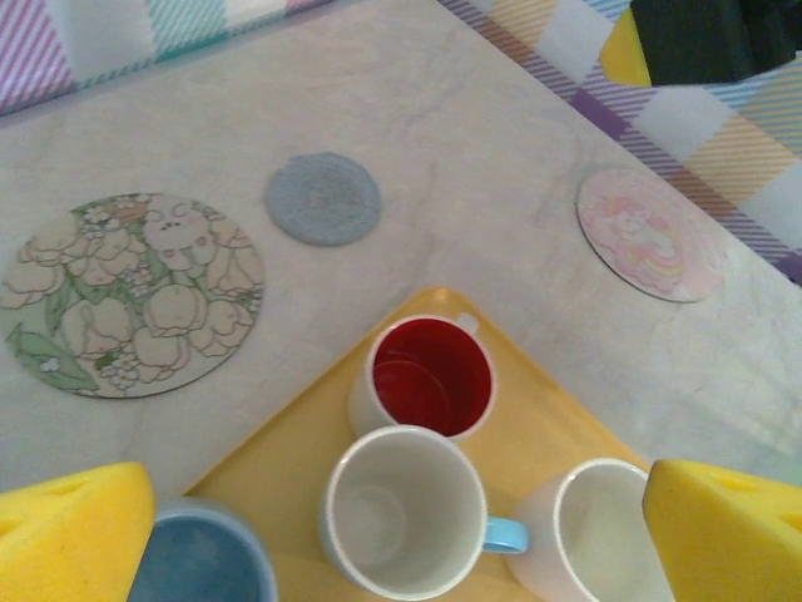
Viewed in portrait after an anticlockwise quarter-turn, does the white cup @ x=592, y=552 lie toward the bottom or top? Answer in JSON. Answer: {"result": "top"}
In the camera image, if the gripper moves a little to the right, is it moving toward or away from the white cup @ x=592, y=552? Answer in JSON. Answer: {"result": "toward"}
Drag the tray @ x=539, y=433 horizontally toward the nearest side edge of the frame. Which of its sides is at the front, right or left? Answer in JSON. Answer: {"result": "right"}
